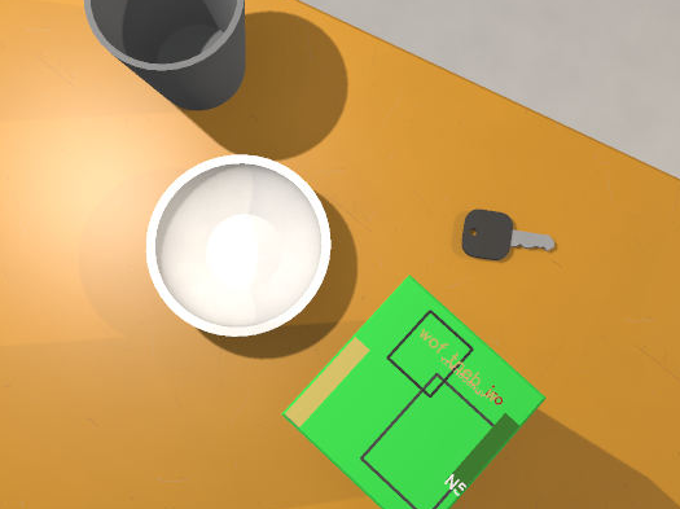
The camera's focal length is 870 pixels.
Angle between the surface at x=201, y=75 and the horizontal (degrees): 83 degrees
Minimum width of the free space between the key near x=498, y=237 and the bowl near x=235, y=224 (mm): 71 mm
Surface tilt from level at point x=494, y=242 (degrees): 0 degrees
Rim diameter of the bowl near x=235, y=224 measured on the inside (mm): 82 mm
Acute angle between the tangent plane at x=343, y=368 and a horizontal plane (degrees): 0 degrees
